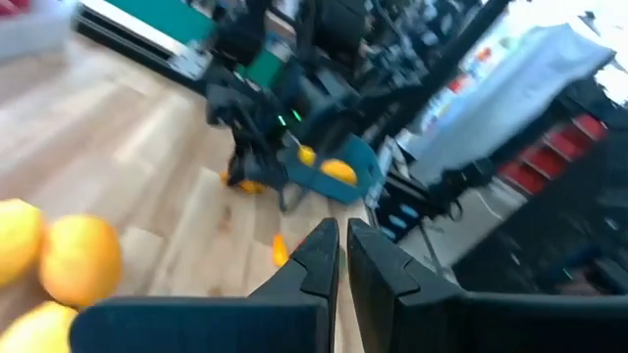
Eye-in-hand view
Question: If I'm looking through this camera, how far away is the point at x=313, y=267?
[A] 6.9 cm
[B] 3.6 cm
Answer: [A] 6.9 cm

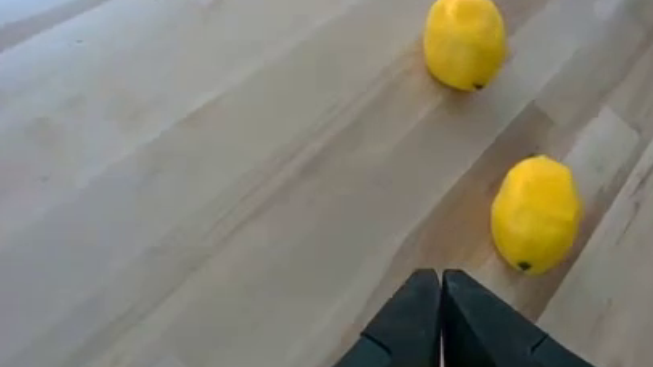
Question: If I'm looking through this camera, how far away is the point at x=50, y=21?
[A] 59.6 cm
[B] 113.7 cm
[C] 31.3 cm
[D] 16.4 cm
Answer: [C] 31.3 cm

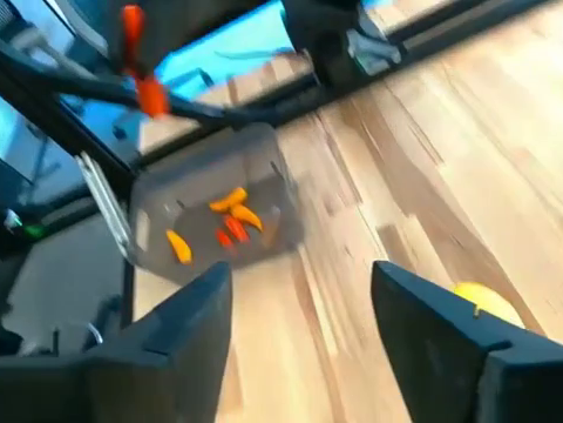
Question: If I'm looking through this camera, how far away is the point at x=209, y=296?
[A] 11.5 cm
[B] 5.7 cm
[C] 8.1 cm
Answer: [C] 8.1 cm

